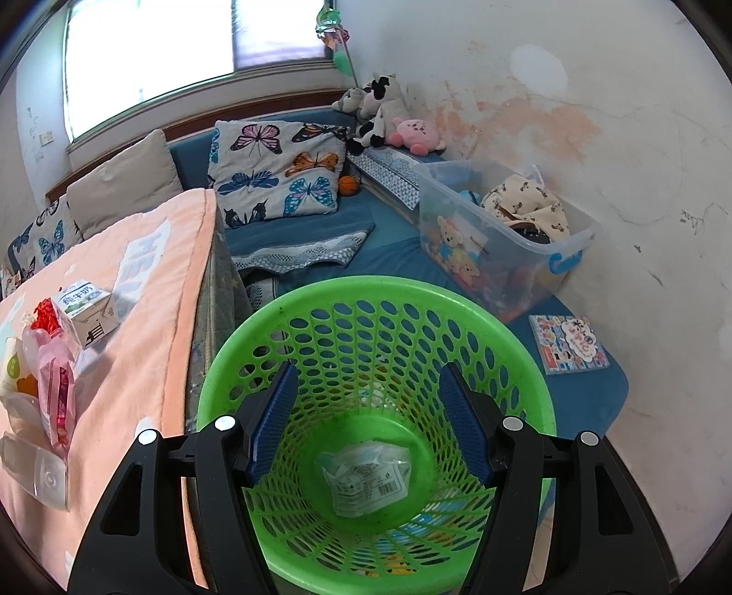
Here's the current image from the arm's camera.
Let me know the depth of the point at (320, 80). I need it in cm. 148.7 cm
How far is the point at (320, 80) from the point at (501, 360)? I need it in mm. 2024 mm
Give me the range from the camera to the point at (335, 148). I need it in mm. 1080 mm
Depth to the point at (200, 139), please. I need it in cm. 91.0 cm
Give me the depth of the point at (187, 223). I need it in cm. 37.8 cm
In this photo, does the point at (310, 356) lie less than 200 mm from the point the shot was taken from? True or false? false
